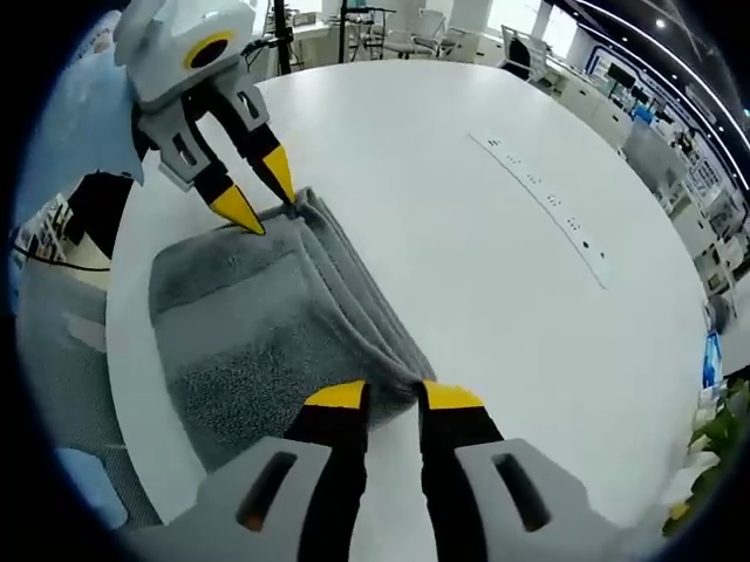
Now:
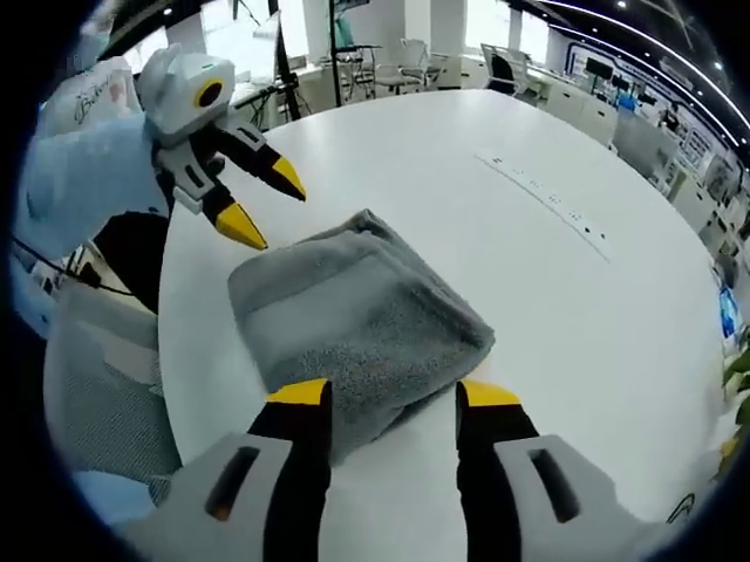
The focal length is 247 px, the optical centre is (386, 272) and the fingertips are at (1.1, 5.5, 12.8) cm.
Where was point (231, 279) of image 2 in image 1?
[152, 268]
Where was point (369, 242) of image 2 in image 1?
[295, 237]
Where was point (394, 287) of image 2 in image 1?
[302, 303]
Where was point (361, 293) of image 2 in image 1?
[266, 306]
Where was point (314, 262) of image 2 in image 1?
[227, 259]
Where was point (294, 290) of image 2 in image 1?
[204, 292]
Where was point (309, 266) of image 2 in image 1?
[222, 263]
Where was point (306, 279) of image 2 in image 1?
[217, 279]
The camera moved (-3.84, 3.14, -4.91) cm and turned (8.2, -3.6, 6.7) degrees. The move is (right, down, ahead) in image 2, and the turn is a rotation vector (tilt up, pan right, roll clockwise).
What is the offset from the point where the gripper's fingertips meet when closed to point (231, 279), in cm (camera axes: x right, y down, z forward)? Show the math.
Match in image 1: (152, 268)
Lens distortion: too large to triangulate
Depth by eye: about 18.9 cm
Right of the camera: about -13.8 cm
Down from the camera: about 0.6 cm
Offset = (right, down, depth) - fingertips = (-13.8, 0.6, 18.9) - (1.1, 5.5, 12.8) = (-14.9, -4.9, 6.1) cm
Between the fingers? no
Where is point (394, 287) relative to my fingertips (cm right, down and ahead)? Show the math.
Match in image 1: (302, 303)
Lens distortion: small
Corrected for the turn = (302, 303) rotated by (-8.2, 3.6, -6.7) degrees = (323, 348)
Shift in x = 323 - 394 = -71 px
Pixels from centre = 323 - 386 = -63 px
Depth = (focal length * move right - pixels from centre * move ahead) / shift = (247 * (-3.84) - (-63) * (-4.91)) / (-71) = (-948.48 - 309.33) / (-71) = -1257.81 / (-71) = 17.7 cm
Right of the camera = (x - centre x) * depth / focal length = (394 - 386) * 17.7 / 247 = 0.6 cm
Down from the camera = (y - centre y) * depth / focal length = (287 - 272) * 17.7 / 247 = 1.1 cm
Offset = (right, down, depth) - fingertips = (0.6, 1.1, 17.7) - (1.1, 5.5, 12.8) = (-0.5, -4.4, 4.9) cm
Between the fingers? no
